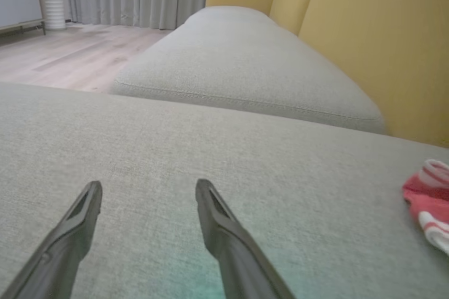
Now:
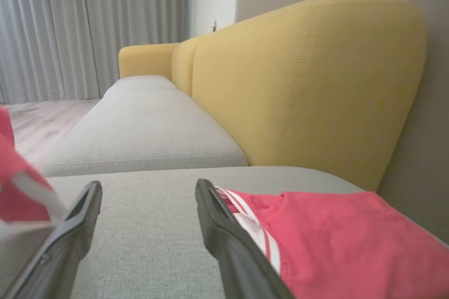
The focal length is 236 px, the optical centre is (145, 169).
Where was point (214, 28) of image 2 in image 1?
out of view
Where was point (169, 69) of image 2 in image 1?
[269, 3]
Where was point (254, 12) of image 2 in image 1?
out of view
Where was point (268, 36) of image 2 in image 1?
out of view
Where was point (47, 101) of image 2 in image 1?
[119, 26]
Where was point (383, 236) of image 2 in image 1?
out of view
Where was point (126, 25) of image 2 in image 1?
out of view
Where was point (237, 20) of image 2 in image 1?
out of view
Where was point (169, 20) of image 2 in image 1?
out of view
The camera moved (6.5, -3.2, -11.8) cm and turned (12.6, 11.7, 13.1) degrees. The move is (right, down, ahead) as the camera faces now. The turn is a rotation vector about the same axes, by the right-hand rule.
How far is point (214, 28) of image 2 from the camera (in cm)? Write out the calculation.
Same point in image 1: out of view, so can't triangulate
Estimated depth ~ 203.9 cm
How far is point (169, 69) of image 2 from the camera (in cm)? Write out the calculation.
Same point in image 1: (269, 3)
Lens distortion: too large to triangulate
Estimated depth ~ 258.6 cm
